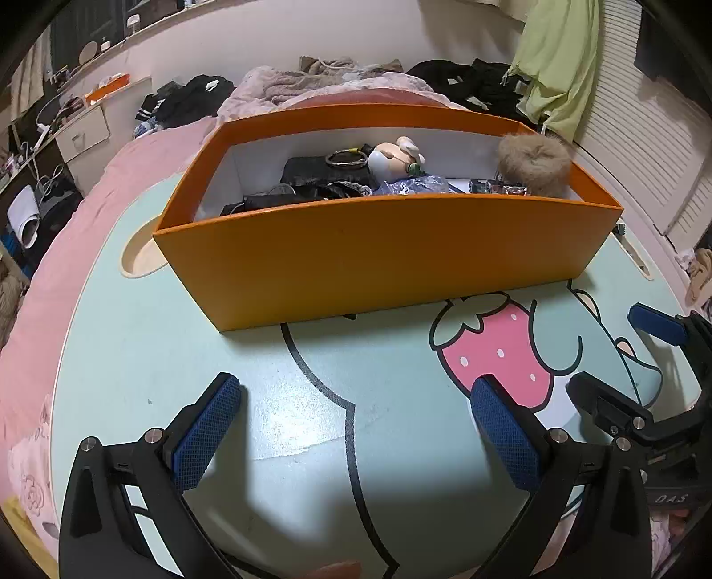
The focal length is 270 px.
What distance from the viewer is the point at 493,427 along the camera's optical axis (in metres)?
0.082

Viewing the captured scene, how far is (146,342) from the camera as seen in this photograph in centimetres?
12.2

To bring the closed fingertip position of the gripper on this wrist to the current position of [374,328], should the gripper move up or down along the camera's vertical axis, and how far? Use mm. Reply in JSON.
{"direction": "up", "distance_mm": 21}

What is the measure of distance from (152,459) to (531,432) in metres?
0.109

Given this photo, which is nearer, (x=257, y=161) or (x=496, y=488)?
(x=496, y=488)

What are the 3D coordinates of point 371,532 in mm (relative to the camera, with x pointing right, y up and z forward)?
(7, -89, 76)

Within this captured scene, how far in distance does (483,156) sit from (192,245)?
8.72 inches

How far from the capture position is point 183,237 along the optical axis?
0.078 metres

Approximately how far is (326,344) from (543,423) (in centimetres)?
11.4

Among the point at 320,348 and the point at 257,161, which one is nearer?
the point at 320,348

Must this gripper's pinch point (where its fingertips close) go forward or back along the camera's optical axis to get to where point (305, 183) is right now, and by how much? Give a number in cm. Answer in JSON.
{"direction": "forward", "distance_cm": 2.8}

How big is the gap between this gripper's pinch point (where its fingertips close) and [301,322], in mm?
35

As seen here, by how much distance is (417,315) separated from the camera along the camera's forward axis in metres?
0.135

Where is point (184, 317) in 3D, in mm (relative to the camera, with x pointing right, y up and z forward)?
(-95, -10, 133)

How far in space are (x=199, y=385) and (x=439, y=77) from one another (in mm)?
1327

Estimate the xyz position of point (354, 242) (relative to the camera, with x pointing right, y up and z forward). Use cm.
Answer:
(0.0, 2.0, 9.6)

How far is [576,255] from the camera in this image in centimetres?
12.7

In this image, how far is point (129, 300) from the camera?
0.139m

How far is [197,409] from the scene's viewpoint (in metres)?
0.077

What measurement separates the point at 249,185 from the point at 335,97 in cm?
21.1

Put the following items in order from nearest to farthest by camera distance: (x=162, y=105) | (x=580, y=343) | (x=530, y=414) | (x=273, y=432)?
1. (x=530, y=414)
2. (x=273, y=432)
3. (x=580, y=343)
4. (x=162, y=105)

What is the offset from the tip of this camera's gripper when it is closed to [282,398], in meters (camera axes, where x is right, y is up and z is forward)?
(-0.031, -0.008, -0.021)

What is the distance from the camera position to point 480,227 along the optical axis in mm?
99

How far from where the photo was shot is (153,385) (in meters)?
0.108

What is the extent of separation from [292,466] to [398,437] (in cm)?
4.4

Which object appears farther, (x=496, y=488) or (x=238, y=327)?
(x=238, y=327)

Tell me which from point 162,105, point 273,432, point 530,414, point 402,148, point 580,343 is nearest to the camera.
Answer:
point 530,414
